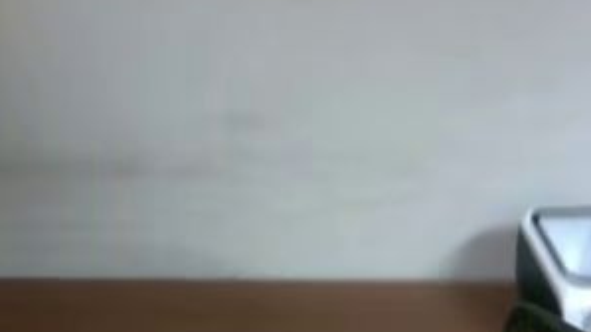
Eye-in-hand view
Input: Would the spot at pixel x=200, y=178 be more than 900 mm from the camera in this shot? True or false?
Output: False.
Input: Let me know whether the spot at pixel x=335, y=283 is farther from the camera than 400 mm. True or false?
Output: True.
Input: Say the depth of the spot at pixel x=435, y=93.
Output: 621 mm.
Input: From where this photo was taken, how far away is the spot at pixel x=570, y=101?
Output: 623 mm.
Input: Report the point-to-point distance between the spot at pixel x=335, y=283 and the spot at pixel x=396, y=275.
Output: 62 mm.
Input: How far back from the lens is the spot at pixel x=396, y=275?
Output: 685 mm.
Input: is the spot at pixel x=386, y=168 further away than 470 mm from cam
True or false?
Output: True.
